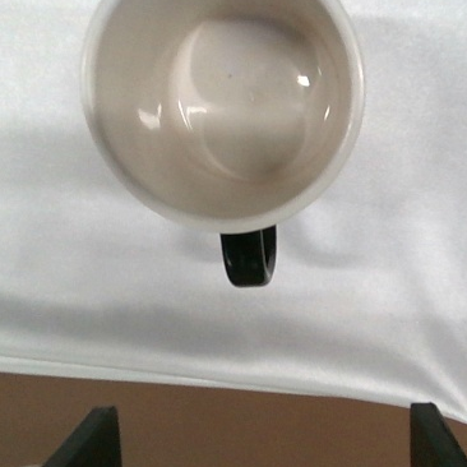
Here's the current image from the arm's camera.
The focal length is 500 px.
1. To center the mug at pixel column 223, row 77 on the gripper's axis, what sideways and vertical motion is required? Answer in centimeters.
left: 2.4 cm / up: 12.4 cm
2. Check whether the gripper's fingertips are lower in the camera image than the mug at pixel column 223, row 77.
yes
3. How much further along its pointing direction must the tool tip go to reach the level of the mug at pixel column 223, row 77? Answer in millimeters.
87 mm
